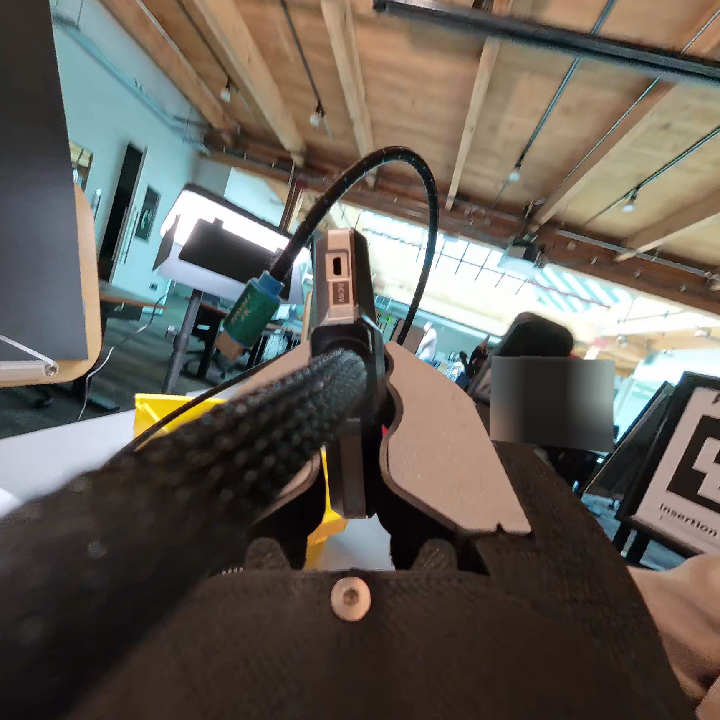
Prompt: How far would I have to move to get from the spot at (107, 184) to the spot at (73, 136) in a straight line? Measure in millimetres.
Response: Roughly 598mm in a straight line.

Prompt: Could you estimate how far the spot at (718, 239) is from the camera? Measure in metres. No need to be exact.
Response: Its depth is about 3.94m.

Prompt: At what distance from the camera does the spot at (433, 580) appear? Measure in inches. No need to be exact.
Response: Roughly 2in from the viewpoint.

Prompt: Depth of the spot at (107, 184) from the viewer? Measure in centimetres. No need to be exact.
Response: 452cm from the camera.

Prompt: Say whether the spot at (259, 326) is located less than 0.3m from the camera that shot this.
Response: yes

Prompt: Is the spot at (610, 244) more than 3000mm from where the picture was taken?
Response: yes

